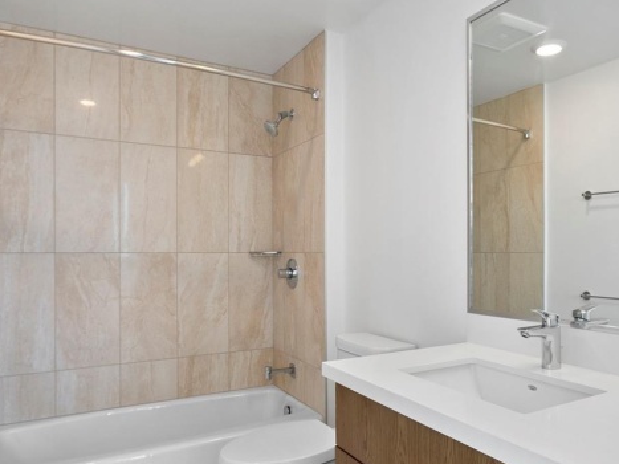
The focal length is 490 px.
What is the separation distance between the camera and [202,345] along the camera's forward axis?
3.06 meters

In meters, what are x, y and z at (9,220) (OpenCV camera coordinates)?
(-1.48, -0.05, 2.71)

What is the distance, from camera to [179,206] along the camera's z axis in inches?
120

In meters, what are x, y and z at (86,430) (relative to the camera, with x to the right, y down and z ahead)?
(-1.13, 1.03, 2.68)

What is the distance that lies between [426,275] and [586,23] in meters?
1.00

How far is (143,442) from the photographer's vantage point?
9.20 feet

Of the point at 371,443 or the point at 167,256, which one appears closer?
the point at 371,443

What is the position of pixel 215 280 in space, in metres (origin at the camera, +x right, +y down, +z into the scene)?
(-0.56, 0.30, 3.11)

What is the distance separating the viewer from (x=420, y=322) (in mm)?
1927

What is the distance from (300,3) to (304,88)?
1.46 ft

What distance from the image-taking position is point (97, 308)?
2852 mm

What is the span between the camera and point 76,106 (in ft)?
9.32

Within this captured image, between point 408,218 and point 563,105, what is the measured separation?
79cm

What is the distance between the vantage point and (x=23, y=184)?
8.97 feet

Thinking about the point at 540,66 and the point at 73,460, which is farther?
the point at 73,460

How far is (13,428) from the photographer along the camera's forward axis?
2.55 meters

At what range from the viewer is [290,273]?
292cm

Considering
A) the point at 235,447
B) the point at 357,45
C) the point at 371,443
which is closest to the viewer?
the point at 371,443

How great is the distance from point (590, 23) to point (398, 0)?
3.27ft

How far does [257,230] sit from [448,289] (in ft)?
5.59

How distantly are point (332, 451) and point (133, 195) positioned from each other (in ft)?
6.11

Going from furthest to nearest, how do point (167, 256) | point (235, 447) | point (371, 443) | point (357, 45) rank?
point (167, 256)
point (357, 45)
point (235, 447)
point (371, 443)

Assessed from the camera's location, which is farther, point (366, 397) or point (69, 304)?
point (69, 304)
